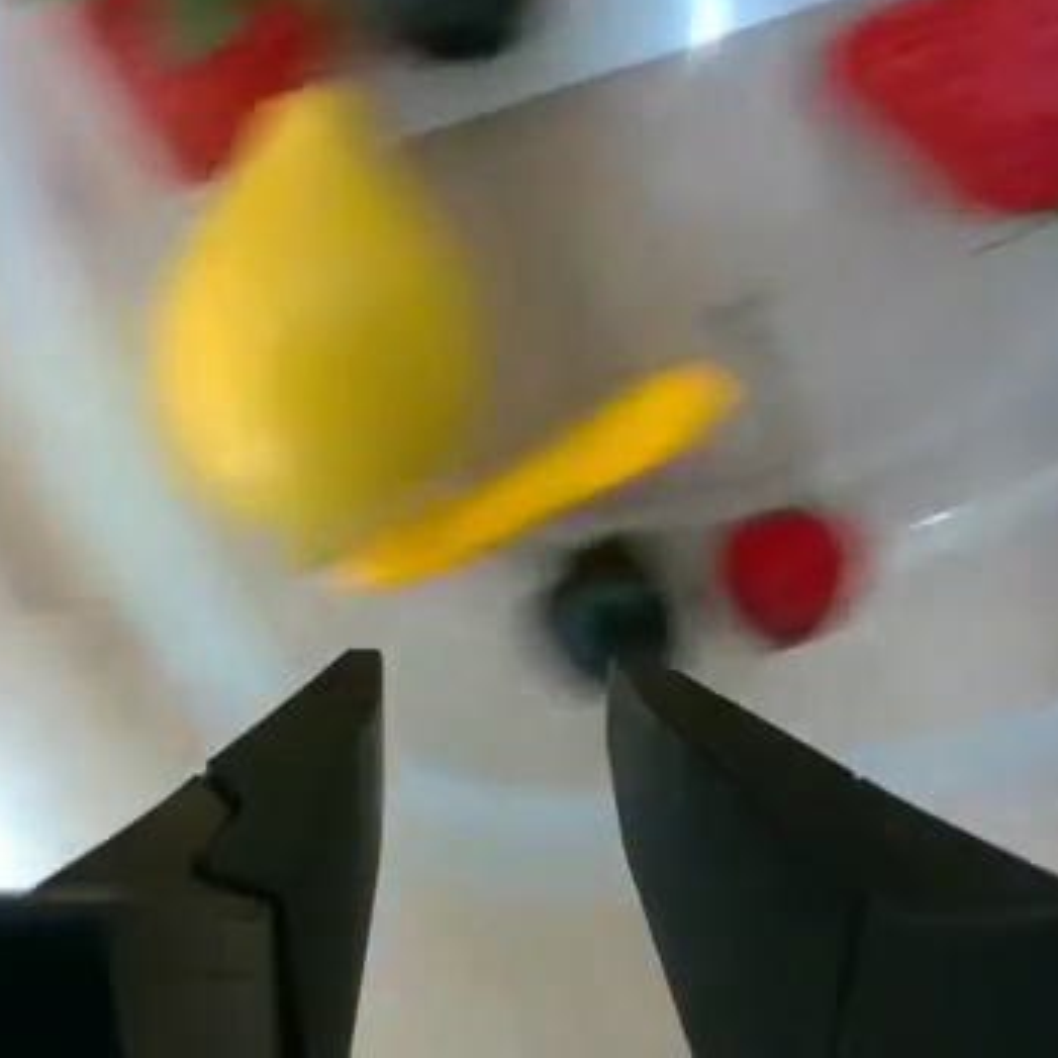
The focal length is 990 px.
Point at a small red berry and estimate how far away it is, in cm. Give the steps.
Position in the image: (786, 568)
Edge pixels: (716, 577), (856, 577)
Apparent size = 856 - 716 = 140 px
Physical size ≈ 2.5 cm
Depth = focal length * physical size / apparent size = 990 * 2.5 / 140 = 17.7 cm
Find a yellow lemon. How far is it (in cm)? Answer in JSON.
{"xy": [310, 301], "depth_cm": 14.7}
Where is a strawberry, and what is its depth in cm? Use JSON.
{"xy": [1007, 89], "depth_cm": 13.5}
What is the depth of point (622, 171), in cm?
17.6
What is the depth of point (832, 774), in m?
0.075
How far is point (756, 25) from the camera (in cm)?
16.5
